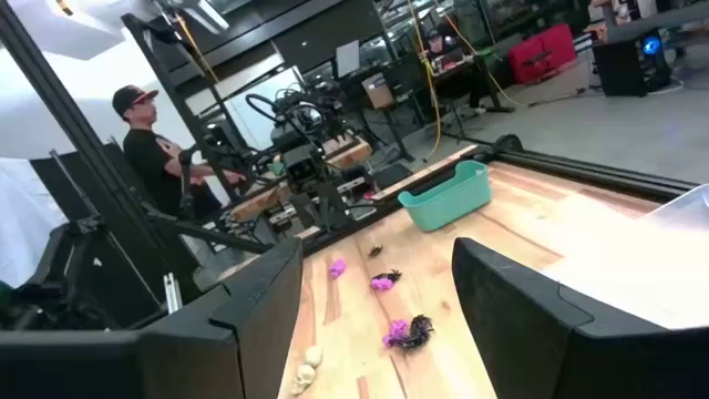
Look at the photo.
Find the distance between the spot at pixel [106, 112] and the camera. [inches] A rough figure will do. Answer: 108 in.
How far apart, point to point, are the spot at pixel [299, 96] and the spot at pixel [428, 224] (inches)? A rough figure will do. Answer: 13 in.
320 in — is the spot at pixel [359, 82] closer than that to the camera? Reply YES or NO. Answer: YES.
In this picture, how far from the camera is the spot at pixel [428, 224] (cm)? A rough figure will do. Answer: 61 cm.
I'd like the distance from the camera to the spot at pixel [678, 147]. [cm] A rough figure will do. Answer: 204 cm.
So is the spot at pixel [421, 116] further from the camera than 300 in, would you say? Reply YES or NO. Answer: NO.
